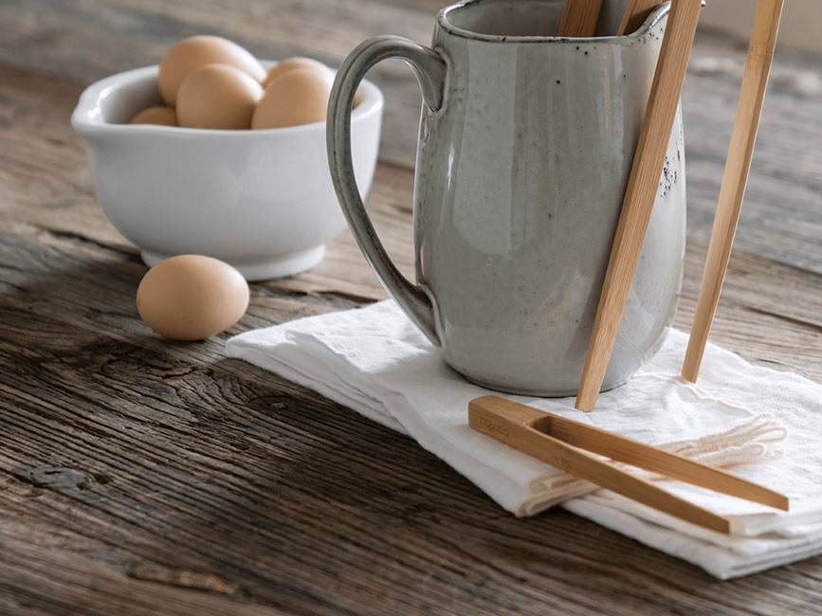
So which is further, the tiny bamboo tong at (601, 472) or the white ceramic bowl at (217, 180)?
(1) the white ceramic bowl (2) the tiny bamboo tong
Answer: (1)
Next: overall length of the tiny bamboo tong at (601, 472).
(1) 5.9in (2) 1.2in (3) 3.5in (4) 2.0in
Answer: (1)
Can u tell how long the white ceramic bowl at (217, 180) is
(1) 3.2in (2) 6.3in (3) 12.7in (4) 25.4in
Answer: (2)
